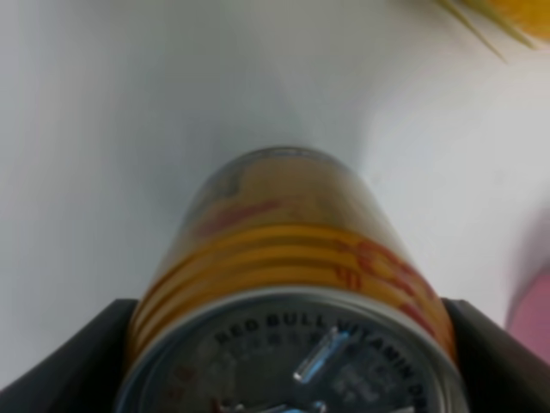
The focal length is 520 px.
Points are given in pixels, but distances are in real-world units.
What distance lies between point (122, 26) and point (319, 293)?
14.7cm

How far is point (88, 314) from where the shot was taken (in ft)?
0.707

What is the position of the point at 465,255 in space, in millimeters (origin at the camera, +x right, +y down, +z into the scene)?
(76, 19, 212)

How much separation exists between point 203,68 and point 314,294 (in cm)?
13.5

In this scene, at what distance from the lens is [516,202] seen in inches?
8.14

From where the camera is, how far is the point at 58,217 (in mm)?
205

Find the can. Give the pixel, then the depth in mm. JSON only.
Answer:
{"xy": [289, 257], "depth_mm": 82}

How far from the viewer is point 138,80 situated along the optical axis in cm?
19.1

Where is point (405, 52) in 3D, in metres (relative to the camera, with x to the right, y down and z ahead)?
(0.046, -0.056, 0.190)

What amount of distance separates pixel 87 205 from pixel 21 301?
0.165ft

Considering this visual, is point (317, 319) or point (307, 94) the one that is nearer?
point (317, 319)

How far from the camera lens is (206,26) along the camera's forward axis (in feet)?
0.611

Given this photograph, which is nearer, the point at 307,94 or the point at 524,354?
the point at 524,354

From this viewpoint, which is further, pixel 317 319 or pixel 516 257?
pixel 516 257

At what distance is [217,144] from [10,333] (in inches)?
4.59

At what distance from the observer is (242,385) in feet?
0.268

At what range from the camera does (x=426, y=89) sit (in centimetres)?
19.4

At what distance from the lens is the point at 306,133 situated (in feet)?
0.647
